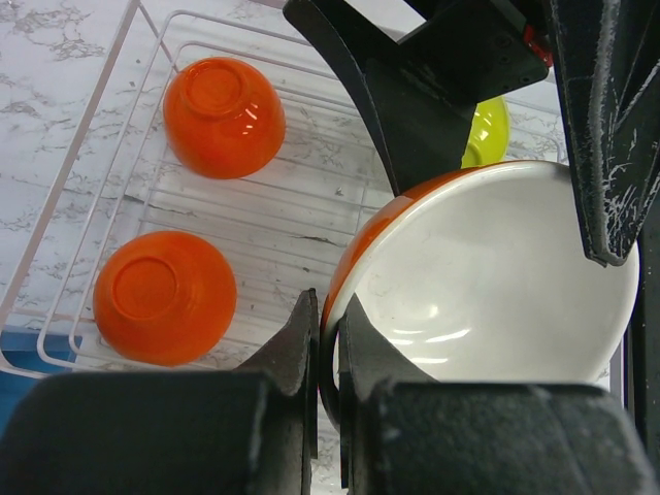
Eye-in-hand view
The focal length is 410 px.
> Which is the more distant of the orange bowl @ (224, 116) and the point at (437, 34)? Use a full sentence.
Between the orange bowl @ (224, 116) and the point at (437, 34), the more distant from the lens is the orange bowl @ (224, 116).
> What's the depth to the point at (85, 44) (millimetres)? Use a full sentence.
Seen from the camera, the point at (85, 44) lies at a depth of 409 millimetres.
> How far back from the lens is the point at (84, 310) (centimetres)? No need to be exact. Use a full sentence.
The point at (84, 310) lies at roughly 35 centimetres from the camera.
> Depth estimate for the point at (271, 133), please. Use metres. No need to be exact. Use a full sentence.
From where the picture was taken, the point at (271, 133) is about 0.36 metres away.
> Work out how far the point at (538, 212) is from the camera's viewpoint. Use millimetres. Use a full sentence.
The depth of the point at (538, 212) is 141 millimetres.
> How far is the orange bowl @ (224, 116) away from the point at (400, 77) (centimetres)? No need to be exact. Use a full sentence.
distance from the orange bowl @ (224, 116) to the point at (400, 77) is roughly 19 centimetres
